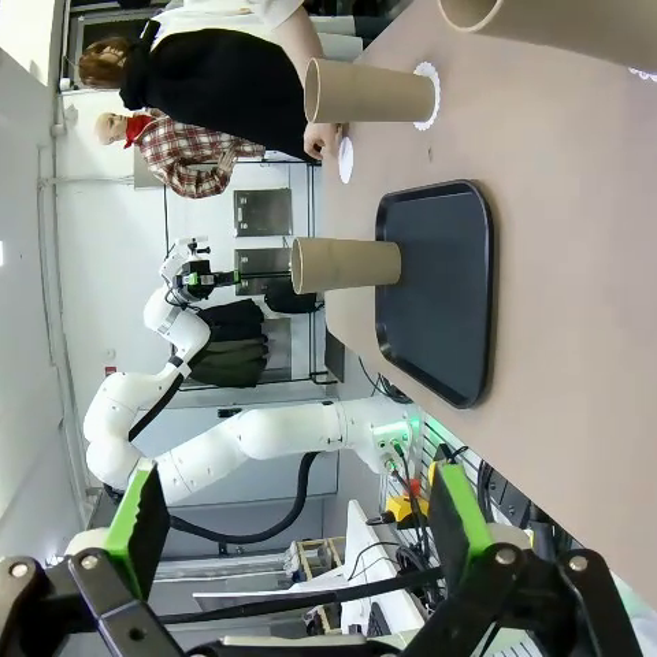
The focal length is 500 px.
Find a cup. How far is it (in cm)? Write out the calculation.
Pixel: (326, 263)
Opposite edges: (346, 240), (346, 288)
Size in pixels = 288 - 240 = 48 px
Physical size: about 6.9 cm
Distance from the camera = focal length * physical size / size in pixels = 500 * 6.9 / 48 = 71.9 cm
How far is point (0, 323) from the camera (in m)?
3.121
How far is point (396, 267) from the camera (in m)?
0.716
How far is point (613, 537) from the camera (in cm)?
33.2
